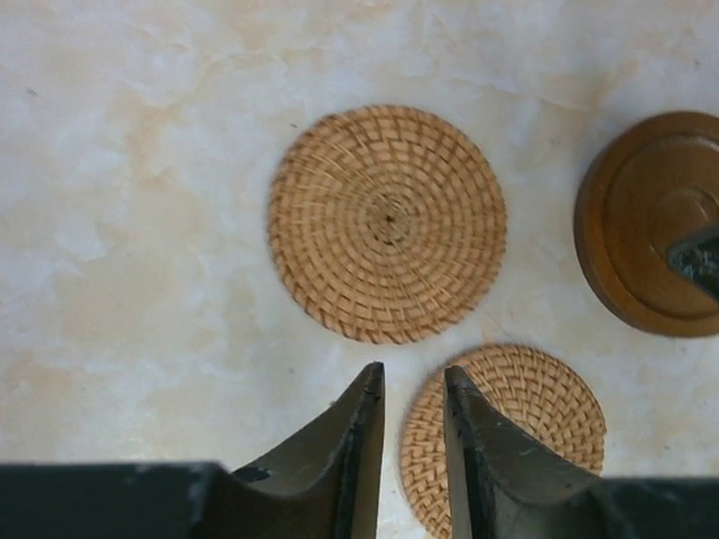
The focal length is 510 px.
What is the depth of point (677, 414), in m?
0.253
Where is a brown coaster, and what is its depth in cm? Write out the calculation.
Pixel: (681, 170)
Endpoints: (636, 327), (695, 113)
Span in pixels = √((695 − 636)² + (327 − 113)²) = 222 px
Real span ≈ 10.8 cm
Depth = focal length × real span / span in pixels = 510 × 10.8 / 222 = 24.8 cm
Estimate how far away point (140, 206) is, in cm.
22.0
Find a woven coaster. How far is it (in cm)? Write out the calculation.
Pixel: (388, 209)
Endpoints: (268, 224), (505, 224)
Span in pixels = 505 − 268 = 237 px
Real span ≈ 10.7 cm
Depth = focal length × real span / span in pixels = 510 × 10.7 / 237 = 23.0 cm
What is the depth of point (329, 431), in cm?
9.5
